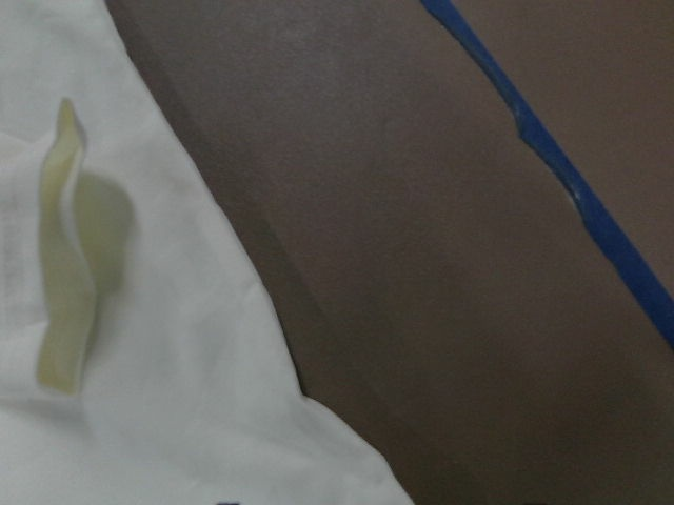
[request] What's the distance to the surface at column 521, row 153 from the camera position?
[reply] ~0.182 m.
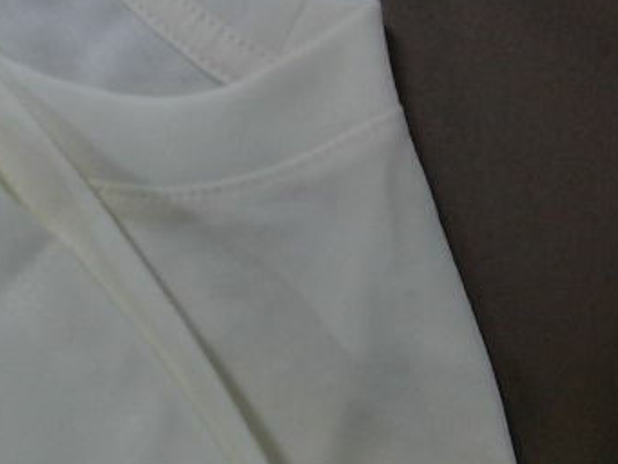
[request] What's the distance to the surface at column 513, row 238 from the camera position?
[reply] ~0.172 m.
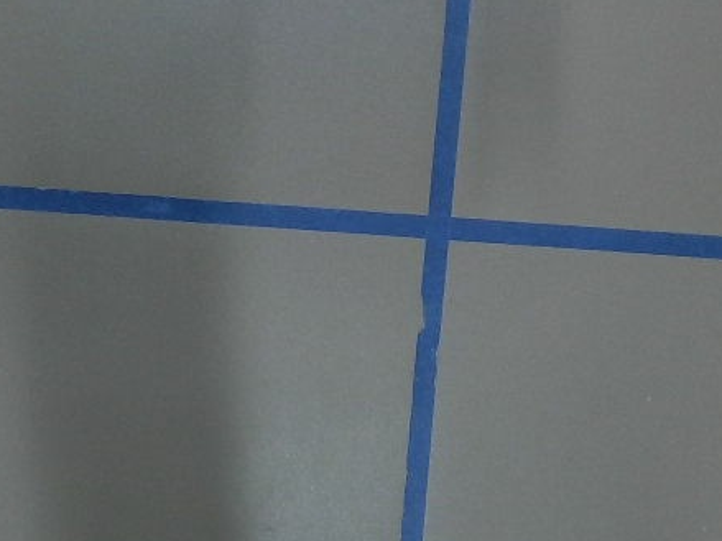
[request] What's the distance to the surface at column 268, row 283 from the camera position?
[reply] ~0.331 m.
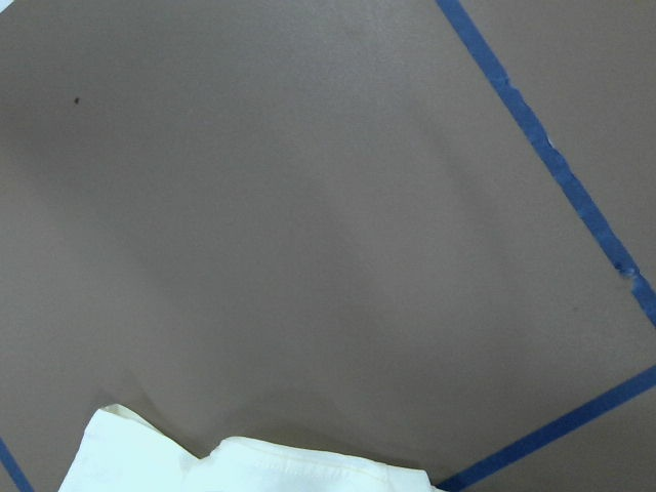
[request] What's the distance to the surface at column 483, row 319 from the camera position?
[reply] ~0.269 m.
